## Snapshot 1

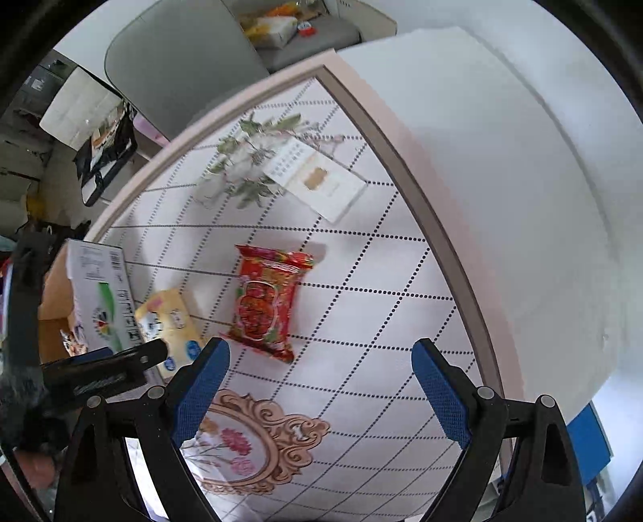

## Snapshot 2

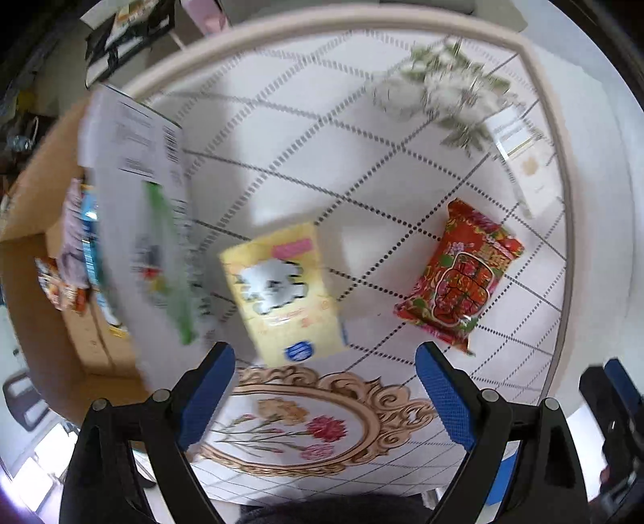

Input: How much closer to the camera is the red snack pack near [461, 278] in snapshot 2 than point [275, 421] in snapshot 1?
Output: 3.5 inches
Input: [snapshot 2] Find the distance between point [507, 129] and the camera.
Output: 5.9 inches
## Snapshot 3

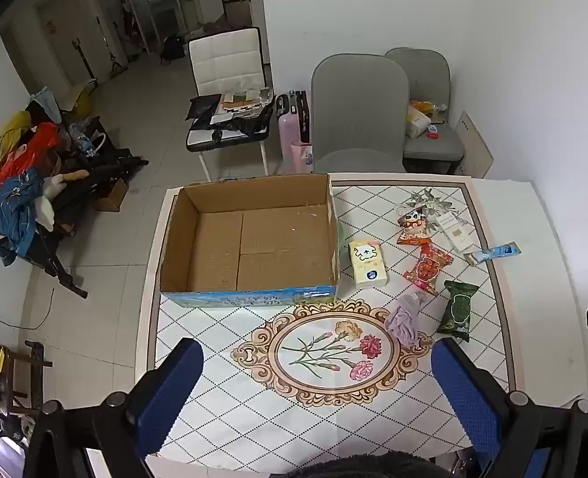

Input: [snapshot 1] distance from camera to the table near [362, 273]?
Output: 9.7 inches
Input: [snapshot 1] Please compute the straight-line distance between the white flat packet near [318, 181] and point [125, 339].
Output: 12.5 inches
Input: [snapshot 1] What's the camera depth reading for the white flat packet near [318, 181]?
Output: 9.7 inches
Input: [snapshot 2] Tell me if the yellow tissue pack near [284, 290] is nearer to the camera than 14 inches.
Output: Yep
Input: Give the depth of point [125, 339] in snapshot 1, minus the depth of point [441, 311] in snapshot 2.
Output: 2.9 inches
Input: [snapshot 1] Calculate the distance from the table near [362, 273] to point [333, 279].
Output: 1.2 inches
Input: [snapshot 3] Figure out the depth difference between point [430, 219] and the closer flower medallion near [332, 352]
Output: 5.0 inches
